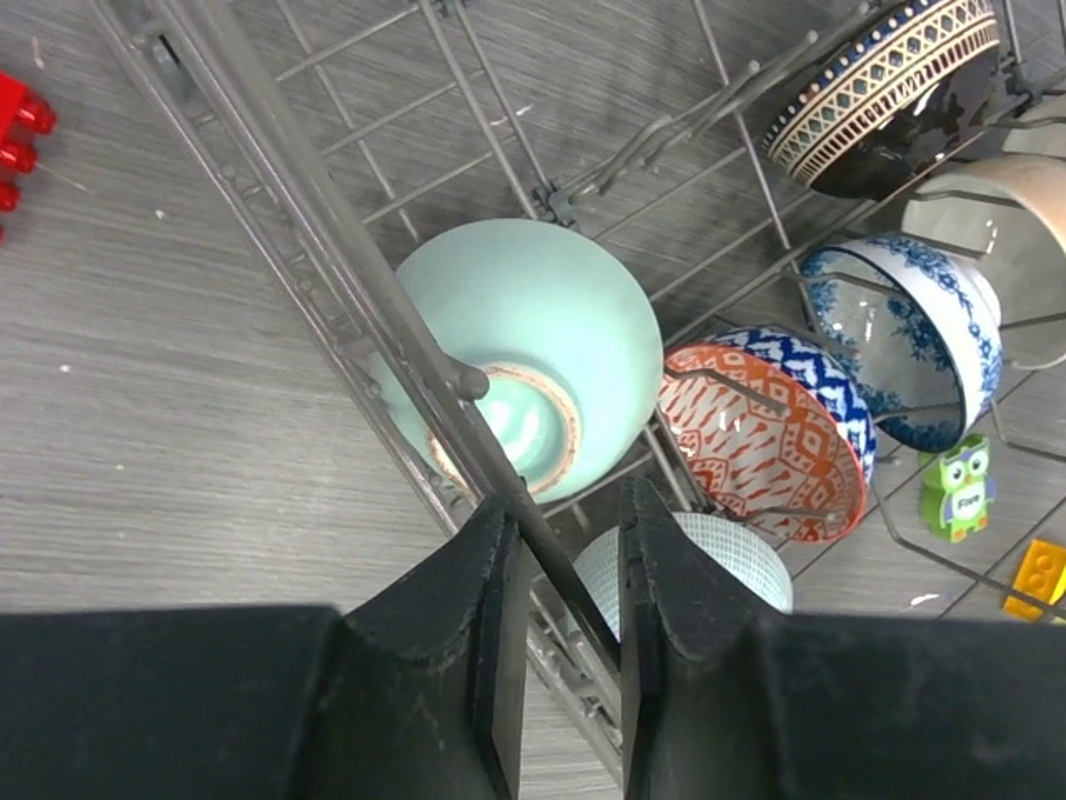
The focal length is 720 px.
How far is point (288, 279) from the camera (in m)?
0.303
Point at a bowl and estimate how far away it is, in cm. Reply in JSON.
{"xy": [916, 329], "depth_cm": 33.5}
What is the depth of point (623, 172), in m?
0.364
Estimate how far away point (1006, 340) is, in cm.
34.4
